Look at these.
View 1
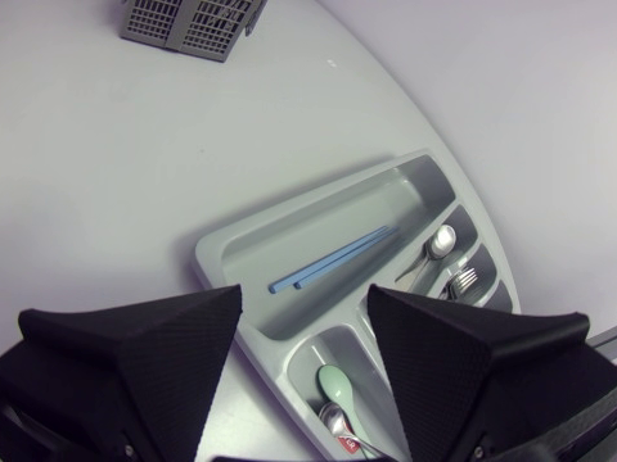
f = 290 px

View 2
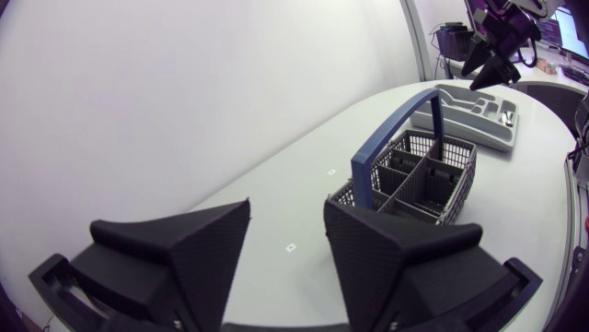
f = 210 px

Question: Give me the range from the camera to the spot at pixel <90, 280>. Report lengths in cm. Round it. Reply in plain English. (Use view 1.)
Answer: Looking through the camera, the spot at pixel <90, 280> is about 15 centimeters away.

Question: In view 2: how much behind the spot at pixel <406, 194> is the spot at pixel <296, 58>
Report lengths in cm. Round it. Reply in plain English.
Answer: The spot at pixel <296, 58> sits deeper in the scene than the spot at pixel <406, 194>, by 47 centimeters.

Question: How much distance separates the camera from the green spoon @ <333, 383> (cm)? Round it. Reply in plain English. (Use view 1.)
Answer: Relative to the camera, the green spoon @ <333, 383> sits at a depth of 20 centimeters.

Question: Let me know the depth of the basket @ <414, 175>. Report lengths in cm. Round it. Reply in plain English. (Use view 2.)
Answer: The basket @ <414, 175> lies at roughly 26 centimeters from the camera.

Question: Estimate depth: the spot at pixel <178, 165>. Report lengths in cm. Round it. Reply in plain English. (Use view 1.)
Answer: The distance between the lens and the spot at pixel <178, 165> is 22 centimeters.

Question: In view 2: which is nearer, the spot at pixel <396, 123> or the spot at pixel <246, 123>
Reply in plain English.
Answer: Looking at the spot at pixel <396, 123> and the spot at pixel <246, 123>, the camera sits closer to the spot at pixel <396, 123>.

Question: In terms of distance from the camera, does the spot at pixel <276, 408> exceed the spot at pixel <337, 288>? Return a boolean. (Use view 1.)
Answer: false

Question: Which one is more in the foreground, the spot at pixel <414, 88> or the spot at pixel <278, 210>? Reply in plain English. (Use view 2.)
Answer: Measured from the camera, the closer of the spot at pixel <414, 88> and the spot at pixel <278, 210> is the spot at pixel <278, 210>.

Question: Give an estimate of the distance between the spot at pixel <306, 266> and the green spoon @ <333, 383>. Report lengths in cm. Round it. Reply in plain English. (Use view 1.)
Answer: A string stretched from the spot at pixel <306, 266> to the green spoon @ <333, 383> would measure 10 centimeters.

